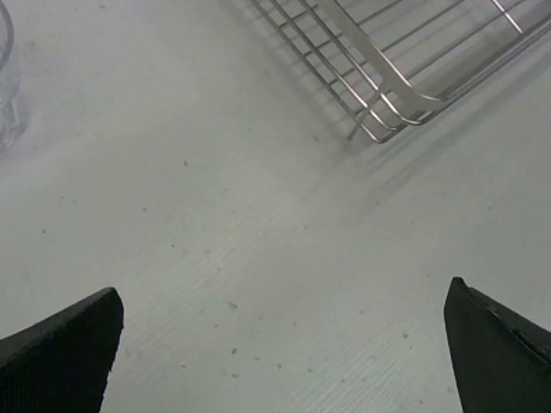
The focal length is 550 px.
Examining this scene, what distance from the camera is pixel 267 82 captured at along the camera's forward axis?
0.429 metres

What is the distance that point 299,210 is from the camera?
0.398 meters

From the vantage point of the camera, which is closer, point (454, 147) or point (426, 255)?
point (426, 255)

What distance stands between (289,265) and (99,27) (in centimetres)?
22.2

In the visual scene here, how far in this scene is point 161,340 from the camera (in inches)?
13.67

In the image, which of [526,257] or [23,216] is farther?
[526,257]

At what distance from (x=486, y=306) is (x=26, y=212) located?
0.314 m

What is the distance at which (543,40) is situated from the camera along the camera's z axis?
0.516 meters

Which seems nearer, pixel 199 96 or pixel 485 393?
pixel 485 393

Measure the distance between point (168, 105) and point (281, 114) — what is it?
83 millimetres

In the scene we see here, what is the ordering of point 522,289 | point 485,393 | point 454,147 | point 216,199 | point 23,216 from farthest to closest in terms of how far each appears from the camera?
point 454,147, point 522,289, point 216,199, point 23,216, point 485,393

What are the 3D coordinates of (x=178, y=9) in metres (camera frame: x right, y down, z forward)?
(-0.074, -0.151, 0.434)

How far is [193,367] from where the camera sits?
0.346 metres

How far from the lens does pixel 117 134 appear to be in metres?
0.388

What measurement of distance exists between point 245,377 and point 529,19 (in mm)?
423

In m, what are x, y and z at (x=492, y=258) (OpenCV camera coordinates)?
(0.171, 0.041, 0.421)

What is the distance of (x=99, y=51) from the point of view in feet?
1.333

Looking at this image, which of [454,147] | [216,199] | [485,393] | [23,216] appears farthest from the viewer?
[454,147]

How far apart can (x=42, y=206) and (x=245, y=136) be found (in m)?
0.145

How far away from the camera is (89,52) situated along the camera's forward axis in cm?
40.5

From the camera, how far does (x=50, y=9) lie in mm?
409

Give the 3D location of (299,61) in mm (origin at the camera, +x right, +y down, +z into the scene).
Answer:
(20, -115, 443)

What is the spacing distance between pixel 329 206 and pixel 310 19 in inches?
6.48
